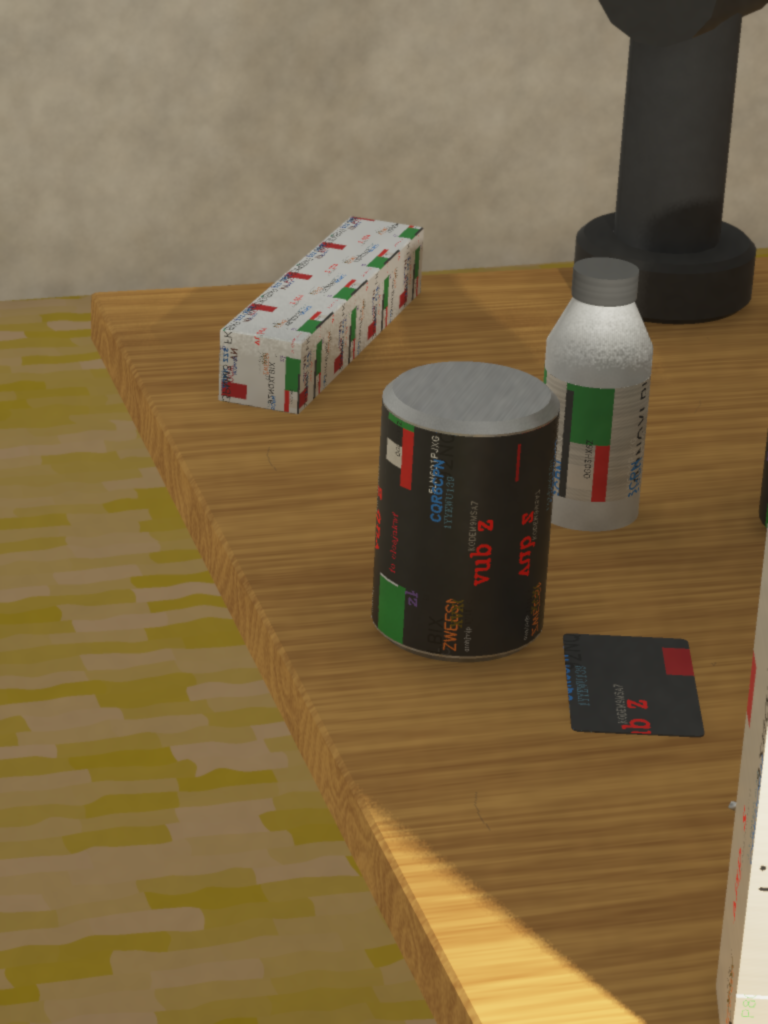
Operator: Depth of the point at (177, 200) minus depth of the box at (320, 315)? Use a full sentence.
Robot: The additional distance from the camera to the point at (177, 200), beyond the box at (320, 315), is 2.521 m.
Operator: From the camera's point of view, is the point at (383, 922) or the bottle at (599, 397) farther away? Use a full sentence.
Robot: Comparing how far the bottle at (599, 397) and the point at (383, 922) are from the camera, the farther is the point at (383, 922).
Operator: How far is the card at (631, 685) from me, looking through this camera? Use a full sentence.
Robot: Looking through the camera, the card at (631, 685) is about 1.197 m away.
